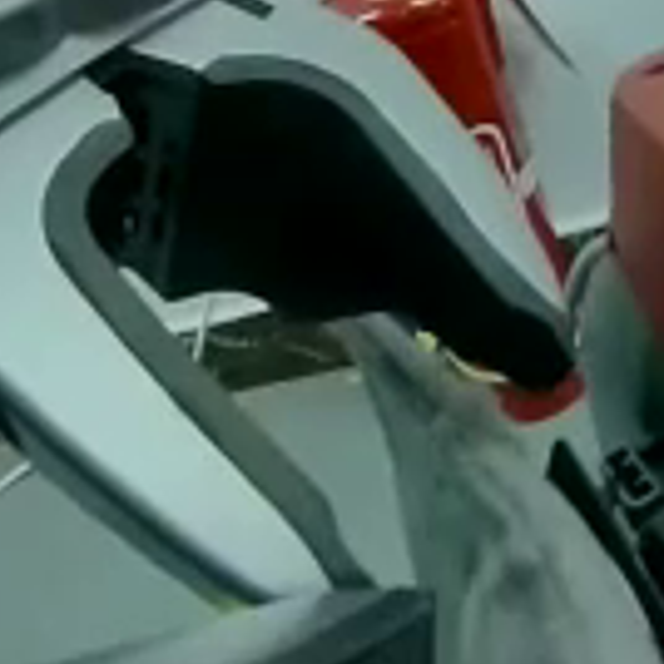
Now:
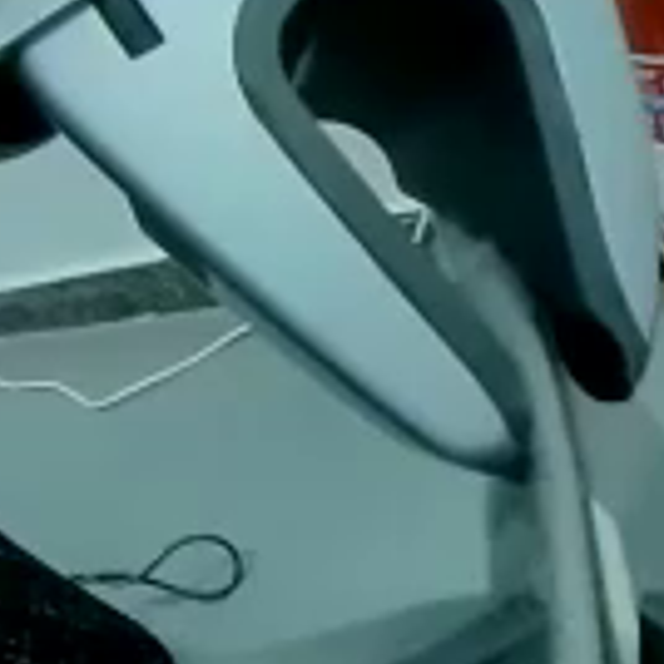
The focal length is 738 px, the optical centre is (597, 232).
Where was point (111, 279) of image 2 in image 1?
out of view
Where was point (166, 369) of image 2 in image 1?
out of view
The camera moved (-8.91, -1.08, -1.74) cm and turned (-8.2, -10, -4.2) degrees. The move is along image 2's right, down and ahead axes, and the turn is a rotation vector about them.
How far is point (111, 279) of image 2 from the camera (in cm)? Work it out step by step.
Same point in image 1: out of view, so can't triangulate
Depth ≈ 89.3 cm
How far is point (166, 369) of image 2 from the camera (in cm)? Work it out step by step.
Same point in image 1: out of view, so can't triangulate
Depth ≈ 84.7 cm
